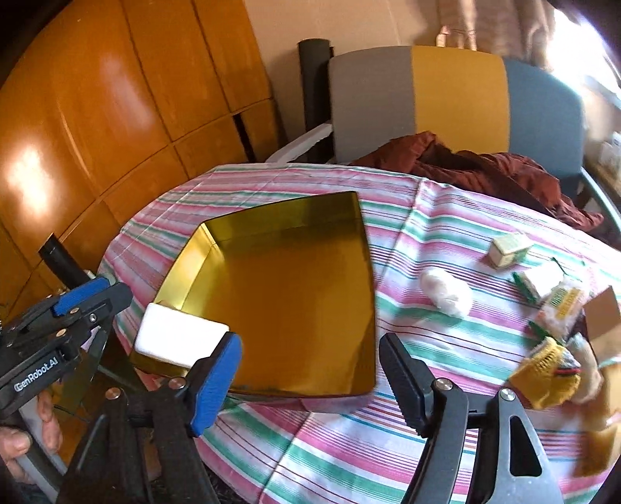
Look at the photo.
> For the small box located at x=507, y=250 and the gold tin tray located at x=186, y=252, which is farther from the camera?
The gold tin tray
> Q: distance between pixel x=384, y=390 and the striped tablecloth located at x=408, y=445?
Approx. 5.9 centimetres
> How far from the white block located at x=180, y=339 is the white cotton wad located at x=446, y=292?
Approx. 27.3 centimetres
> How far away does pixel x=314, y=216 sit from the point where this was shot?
Approx. 37.0 centimetres
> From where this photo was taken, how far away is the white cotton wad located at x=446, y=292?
Approx. 20.8 centimetres
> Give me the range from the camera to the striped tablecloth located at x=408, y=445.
Approx. 14.9 centimetres
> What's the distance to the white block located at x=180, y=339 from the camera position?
Approx. 21.5 centimetres
